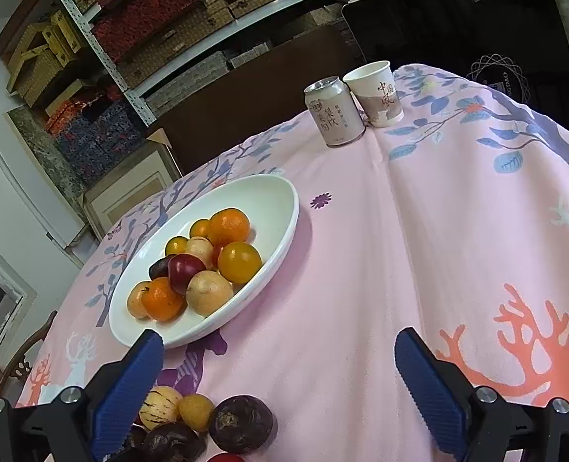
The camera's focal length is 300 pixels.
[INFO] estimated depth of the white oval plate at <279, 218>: 31.8 cm
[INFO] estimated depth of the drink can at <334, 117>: 39.1 cm
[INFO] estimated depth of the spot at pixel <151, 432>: 15.4 cm
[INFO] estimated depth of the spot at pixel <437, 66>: 88.1 cm
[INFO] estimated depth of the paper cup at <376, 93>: 36.8 cm
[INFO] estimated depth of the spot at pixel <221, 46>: 109.1 cm
